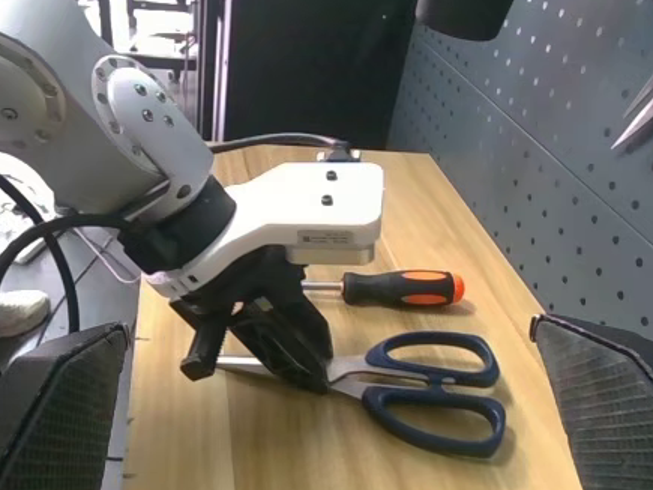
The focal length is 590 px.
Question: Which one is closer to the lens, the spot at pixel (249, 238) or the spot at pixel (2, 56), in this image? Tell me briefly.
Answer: The spot at pixel (2, 56), by the look of it.

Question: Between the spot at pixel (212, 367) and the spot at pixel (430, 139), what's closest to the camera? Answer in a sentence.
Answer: Pretty sure it's the spot at pixel (212, 367).

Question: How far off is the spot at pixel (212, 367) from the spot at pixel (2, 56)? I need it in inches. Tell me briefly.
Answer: Looks like 6.3 inches.

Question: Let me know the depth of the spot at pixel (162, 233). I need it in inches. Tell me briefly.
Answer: Roughly 10.1 inches from the viewpoint.

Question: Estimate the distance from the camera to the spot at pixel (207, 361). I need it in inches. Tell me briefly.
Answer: Approximately 11.1 inches.

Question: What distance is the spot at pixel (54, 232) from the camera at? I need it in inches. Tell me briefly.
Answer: Roughly 9.7 inches from the viewpoint.

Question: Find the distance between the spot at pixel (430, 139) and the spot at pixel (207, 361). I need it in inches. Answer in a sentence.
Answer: I'd say 17.3 inches.

